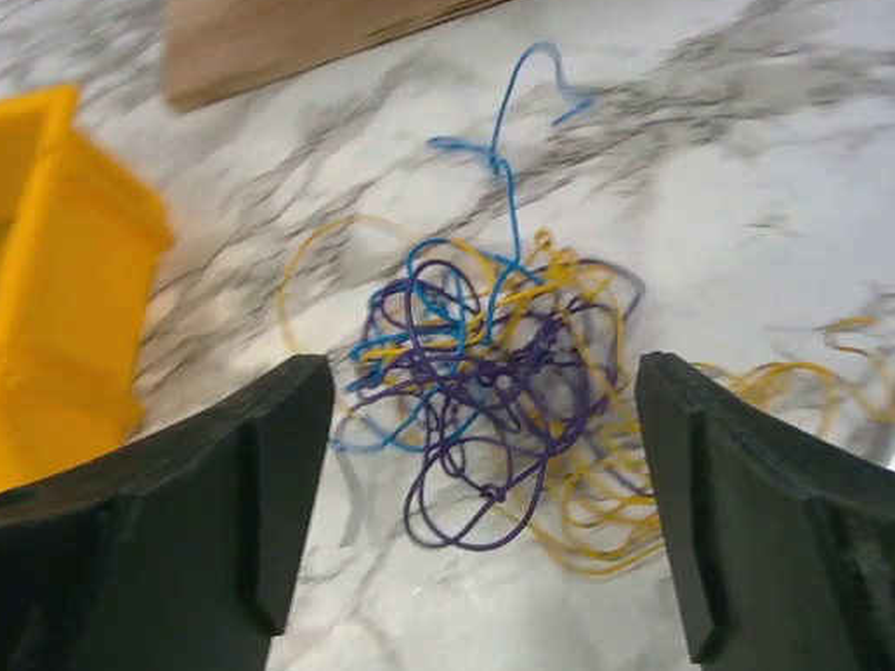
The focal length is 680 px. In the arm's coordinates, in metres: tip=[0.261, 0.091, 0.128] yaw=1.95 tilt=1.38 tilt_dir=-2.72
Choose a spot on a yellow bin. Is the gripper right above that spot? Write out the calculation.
Yellow bin: pixel (61, 236)
Spot straight below the gripper: (567, 483)
Gap right in the image: about -0.185 m
Gap up in the image: about 0.091 m
Image right, in the arm's axes = (cos(yaw), sin(yaw)) = (cos(1.95), sin(1.95)) = (-0.370, 0.929)
Image up, in the arm's axes = (-sin(yaw), cos(yaw)) = (-0.929, -0.370)
Move = gap right * image right + gap up * image up = -0.185 * (-0.370, 0.929) + 0.091 * (-0.929, -0.370) = (-0.016, -0.206) m
New position = tip + move = (0.261, 0.091) + (-0.016, -0.206) = (0.245, -0.115) m
Distance to move = sqrt((-0.016)^2 + (-0.206)^2) = 0.207 m
Lined up (within 0.02 m)? 0.207 >= 0.02, so no
